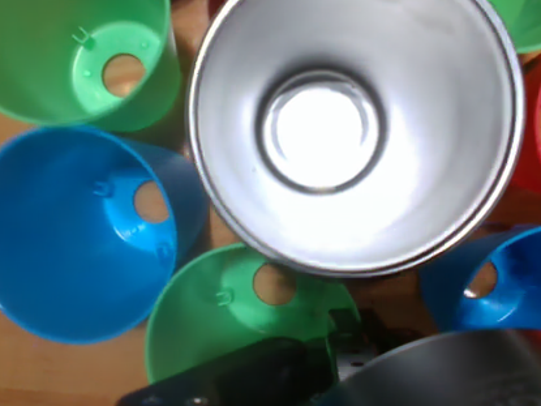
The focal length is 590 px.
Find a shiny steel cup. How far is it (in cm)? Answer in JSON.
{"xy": [357, 97], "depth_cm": 28.8}
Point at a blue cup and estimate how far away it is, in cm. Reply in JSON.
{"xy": [73, 260], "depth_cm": 25.0}
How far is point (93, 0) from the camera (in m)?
0.27
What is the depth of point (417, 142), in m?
0.22
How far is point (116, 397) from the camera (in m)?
0.31
